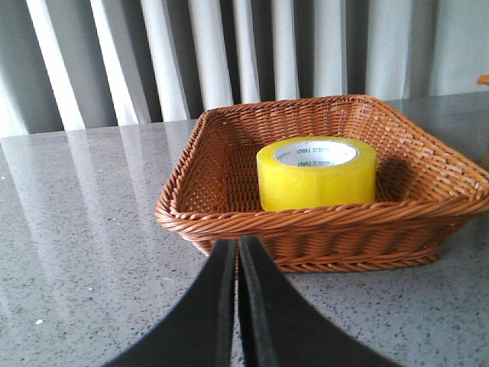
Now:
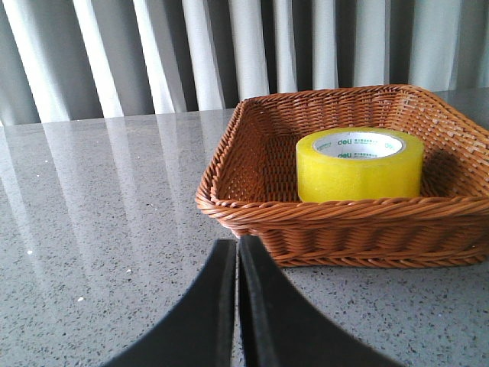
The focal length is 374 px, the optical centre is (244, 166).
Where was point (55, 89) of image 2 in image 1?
[11, 103]
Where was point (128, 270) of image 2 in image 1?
[89, 288]
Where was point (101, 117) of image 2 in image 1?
[61, 130]
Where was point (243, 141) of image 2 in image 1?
[205, 152]
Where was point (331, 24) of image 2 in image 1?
[290, 36]
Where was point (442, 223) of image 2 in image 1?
[393, 227]
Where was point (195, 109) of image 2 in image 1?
[160, 120]
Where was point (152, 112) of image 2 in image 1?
[115, 124]
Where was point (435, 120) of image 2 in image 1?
[387, 128]
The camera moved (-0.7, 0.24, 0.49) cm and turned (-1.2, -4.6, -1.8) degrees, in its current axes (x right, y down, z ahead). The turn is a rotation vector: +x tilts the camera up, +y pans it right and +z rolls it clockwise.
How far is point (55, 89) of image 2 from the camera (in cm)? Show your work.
In image 1: (11, 103)
Lens distortion: small
Corrected for the turn = (11, 103) rotated by (1.2, 4.6, 1.8) degrees = (52, 91)
Disparity in x = 52 - 55 = -3 px, too small to triangulate
Depth ≈ 75.9 cm
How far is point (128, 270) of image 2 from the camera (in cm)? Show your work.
In image 1: (89, 288)
Lens distortion: small
Corrected for the turn = (89, 288) rotated by (1.2, 4.6, 1.8) degrees = (121, 272)
Disparity in x = 121 - 128 = -7 px, too small to triangulate
Depth ≈ 30.8 cm
